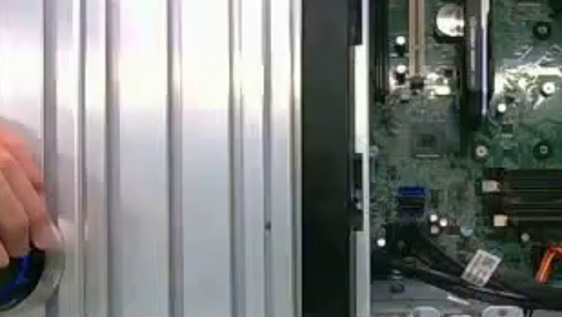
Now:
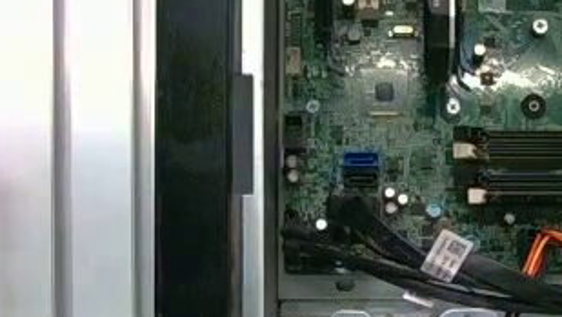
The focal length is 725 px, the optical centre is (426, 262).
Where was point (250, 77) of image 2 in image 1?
[360, 155]
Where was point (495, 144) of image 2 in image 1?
[514, 180]
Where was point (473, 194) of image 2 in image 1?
[498, 219]
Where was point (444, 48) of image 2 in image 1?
[479, 115]
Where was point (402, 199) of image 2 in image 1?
[443, 222]
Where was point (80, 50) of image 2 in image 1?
[189, 104]
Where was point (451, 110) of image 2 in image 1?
[480, 153]
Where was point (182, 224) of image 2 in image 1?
[320, 252]
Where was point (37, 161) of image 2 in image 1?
[155, 191]
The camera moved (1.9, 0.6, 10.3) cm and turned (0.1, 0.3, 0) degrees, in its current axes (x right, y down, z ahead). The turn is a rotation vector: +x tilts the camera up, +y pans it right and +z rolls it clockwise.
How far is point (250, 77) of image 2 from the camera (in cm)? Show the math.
Same point in image 1: (360, 155)
Lens distortion: small
Without the rotation = (360, 155) rotated by (-0.1, -0.3, 0) degrees = (356, 156)
Shift in x = 356 − 250 = 106 px
Pixels from centre = 356 − 426 = -70 px
Depth = (focal length × move right − pixels from centre × move ahead) / shift = (725 × 1.9 − (-70) × 10.3) / 106 = (1377.5 − (-721)) / 106 = 2098.5 / 106 = 19.8 cm
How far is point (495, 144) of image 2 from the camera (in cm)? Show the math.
Same point in image 1: (514, 180)
Lens distortion: small
Without the rotation = (514, 180) rotated by (-0.1, -0.3, 0) degrees = (510, 181)
Shift in y = 181 − 144 = 37 px
Pixels from centre = 181 − 262 = -81 px
Depth = (focal length × move down − pixels from centre × move ahead) / shift = (725 × 0.6 − (-81) × 10.3) / 37 = (435 − (-834.3)) / 37 = 1269.3 / 37 = 34.3 cm
